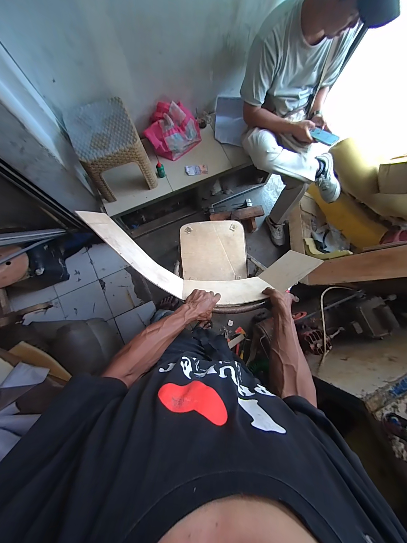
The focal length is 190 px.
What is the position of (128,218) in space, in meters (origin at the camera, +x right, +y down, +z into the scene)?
(-0.502, -0.352, 1.284)

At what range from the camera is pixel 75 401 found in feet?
0.866

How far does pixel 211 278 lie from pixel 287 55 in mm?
974

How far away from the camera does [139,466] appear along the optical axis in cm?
16.9

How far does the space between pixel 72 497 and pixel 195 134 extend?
4.432 ft

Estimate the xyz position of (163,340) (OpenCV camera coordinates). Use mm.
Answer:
(-94, 161, 452)

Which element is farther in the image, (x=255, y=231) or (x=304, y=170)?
(x=255, y=231)

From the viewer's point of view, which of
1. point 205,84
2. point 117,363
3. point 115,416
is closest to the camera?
point 115,416

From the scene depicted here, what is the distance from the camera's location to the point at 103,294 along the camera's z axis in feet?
4.338

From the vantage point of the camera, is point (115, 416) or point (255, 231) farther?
point (255, 231)

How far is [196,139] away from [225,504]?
4.479 ft

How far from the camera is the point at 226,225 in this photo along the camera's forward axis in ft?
3.502

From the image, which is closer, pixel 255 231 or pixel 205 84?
pixel 205 84

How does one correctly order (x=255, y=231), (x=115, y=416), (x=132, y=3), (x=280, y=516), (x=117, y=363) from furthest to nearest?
(x=255, y=231) → (x=132, y=3) → (x=117, y=363) → (x=115, y=416) → (x=280, y=516)

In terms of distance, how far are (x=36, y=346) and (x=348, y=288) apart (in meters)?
1.518

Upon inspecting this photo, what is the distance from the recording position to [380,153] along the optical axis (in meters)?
1.343

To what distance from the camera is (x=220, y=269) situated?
1.027m

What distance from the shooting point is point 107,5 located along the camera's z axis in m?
0.708

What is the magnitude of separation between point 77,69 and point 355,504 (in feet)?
4.600

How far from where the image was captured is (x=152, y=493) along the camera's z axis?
15.3 centimetres

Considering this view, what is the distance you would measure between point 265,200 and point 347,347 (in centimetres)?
112.1

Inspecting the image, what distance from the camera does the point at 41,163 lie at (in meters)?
0.791

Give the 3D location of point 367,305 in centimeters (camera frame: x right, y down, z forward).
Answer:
(77.8, 16.2, 91.6)
